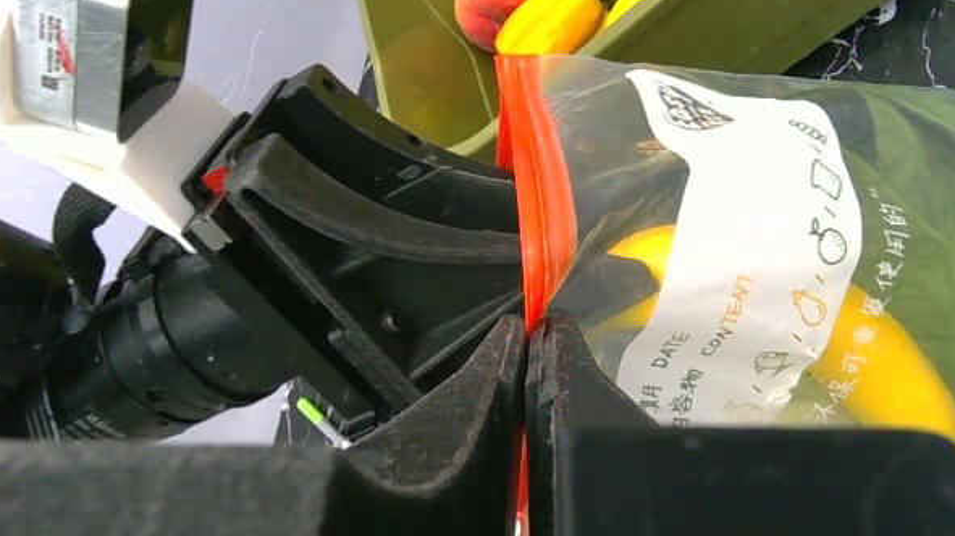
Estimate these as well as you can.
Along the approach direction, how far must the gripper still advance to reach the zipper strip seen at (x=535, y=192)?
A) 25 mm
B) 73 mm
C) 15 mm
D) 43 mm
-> A) 25 mm
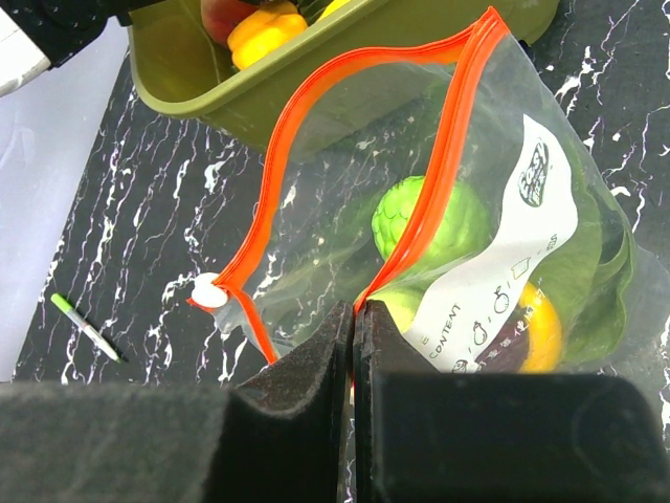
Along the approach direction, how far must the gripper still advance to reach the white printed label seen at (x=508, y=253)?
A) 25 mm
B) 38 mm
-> A) 25 mm
